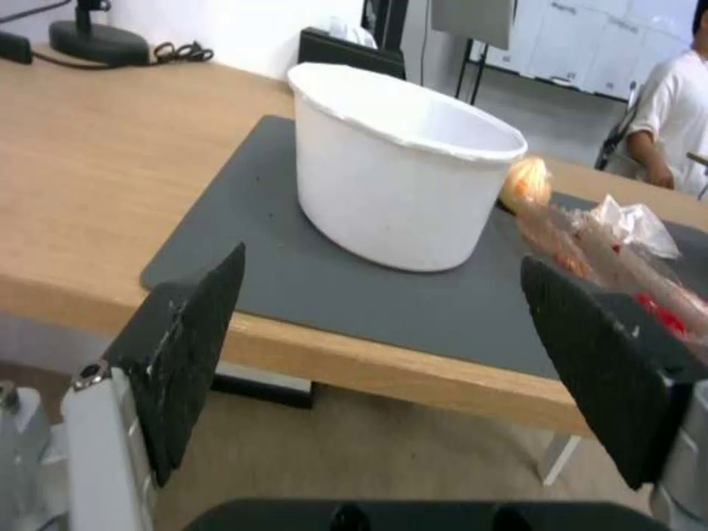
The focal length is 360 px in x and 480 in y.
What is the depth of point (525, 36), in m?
2.62
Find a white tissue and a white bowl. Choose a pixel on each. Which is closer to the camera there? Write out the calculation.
White tissue: at (633, 223), depth: about 49.3 cm
White bowl: at (404, 164), depth: about 27.6 cm
Compare the depths: 27.6 < 49.3
Closer to the camera: white bowl
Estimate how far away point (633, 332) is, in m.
0.08
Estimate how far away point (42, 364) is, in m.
1.08
